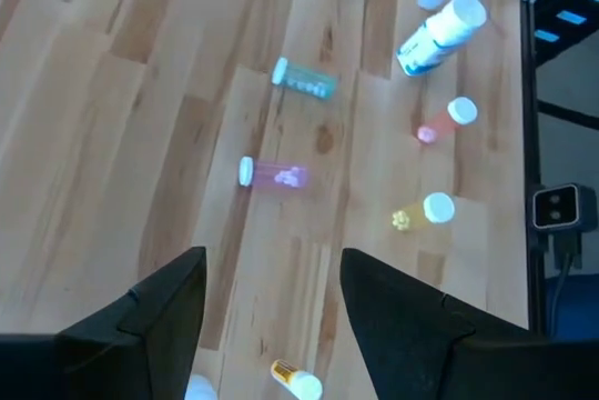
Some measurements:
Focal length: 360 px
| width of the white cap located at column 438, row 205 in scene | 3 centimeters |
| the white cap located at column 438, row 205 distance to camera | 32 centimeters |
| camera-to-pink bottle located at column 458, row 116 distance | 35 centimeters |
